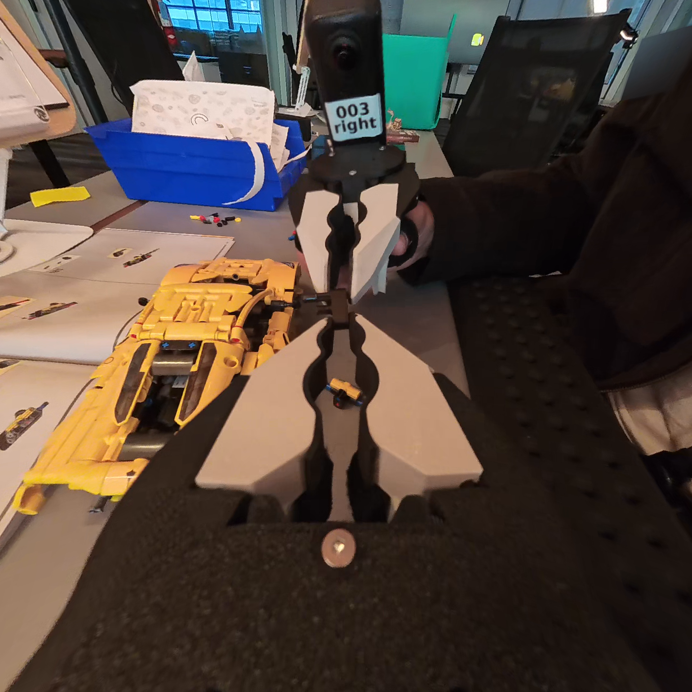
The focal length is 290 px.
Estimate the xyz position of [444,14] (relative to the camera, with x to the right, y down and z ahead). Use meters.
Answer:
(1.542, -5.197, 4.558)

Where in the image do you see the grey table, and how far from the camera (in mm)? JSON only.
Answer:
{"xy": [412, 329], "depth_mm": 300}

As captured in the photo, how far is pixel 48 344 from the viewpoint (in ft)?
0.77

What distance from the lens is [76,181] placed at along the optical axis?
2.24 metres

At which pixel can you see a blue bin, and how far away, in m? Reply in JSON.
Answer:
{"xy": [194, 168], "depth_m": 0.458}

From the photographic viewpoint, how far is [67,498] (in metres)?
0.17

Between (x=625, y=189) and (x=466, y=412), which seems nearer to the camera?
(x=466, y=412)

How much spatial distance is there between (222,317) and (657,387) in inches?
13.25

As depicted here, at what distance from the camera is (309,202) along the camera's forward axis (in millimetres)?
199

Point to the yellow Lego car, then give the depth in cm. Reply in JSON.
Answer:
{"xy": [180, 359], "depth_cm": 17.5}

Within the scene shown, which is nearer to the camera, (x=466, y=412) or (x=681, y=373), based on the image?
(x=466, y=412)

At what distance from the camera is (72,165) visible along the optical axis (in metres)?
2.50

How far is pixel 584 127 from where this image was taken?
2.52 meters

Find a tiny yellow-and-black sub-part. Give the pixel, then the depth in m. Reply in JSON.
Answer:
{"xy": [344, 393], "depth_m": 0.225}

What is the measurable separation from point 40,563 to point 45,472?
0.185ft

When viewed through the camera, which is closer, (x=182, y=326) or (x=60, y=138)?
(x=182, y=326)

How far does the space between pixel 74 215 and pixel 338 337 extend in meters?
0.49

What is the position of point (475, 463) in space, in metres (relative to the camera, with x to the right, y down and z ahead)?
(0.030, 0.027, 0.068)

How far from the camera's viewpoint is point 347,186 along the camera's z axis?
0.21 metres

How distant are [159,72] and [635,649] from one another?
70.37 inches

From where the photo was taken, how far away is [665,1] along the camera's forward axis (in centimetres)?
395.4
